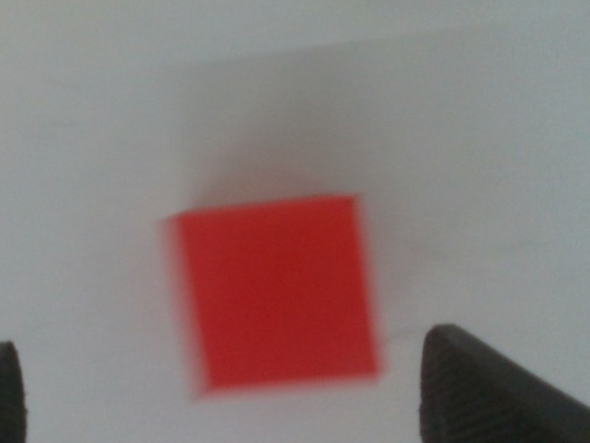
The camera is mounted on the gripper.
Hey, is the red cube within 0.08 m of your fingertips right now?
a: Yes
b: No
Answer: a
